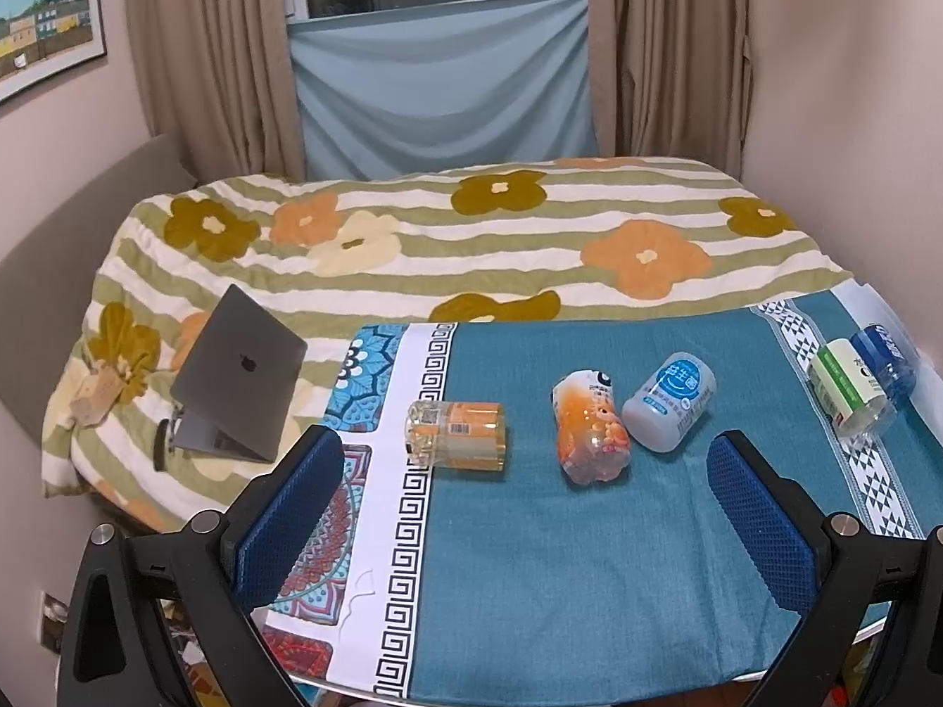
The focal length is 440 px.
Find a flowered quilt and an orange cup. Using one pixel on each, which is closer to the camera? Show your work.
Flowered quilt: pixel (461, 243), depth ≈ 99.1 cm
Orange cup: pixel (592, 436), depth ≈ 32.1 cm
Comparison: 32.1 < 99.1
Answer: orange cup
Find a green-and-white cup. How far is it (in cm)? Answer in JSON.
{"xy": [849, 383], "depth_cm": 33.2}
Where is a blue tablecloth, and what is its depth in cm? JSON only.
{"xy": [588, 552], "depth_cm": 29.8}
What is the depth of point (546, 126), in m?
1.53
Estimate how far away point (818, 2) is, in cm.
77.7
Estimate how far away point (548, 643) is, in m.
0.24
